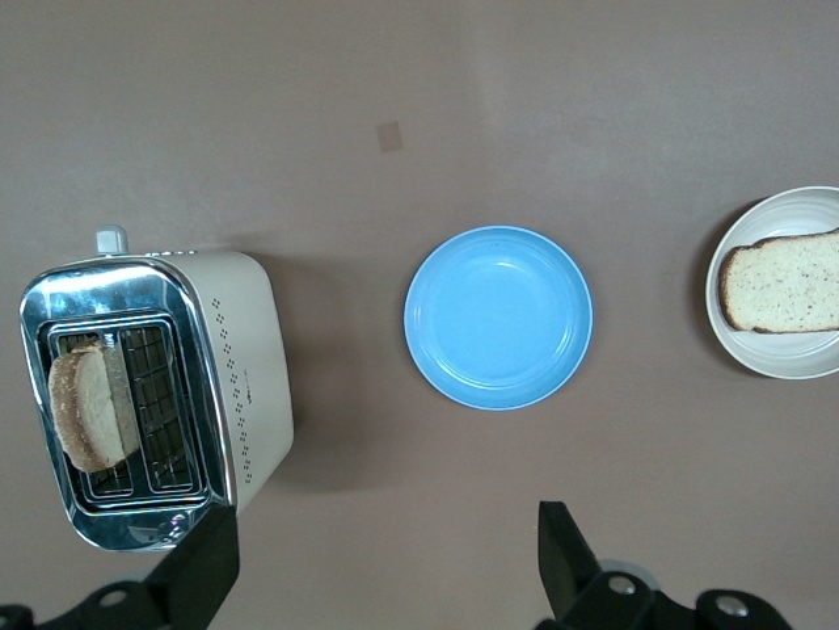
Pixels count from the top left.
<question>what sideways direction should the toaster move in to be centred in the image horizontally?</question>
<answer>right</answer>
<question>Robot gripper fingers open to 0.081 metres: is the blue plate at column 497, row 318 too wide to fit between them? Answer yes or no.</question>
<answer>yes</answer>
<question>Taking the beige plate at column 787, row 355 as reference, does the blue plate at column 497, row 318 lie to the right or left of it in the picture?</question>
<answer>left</answer>
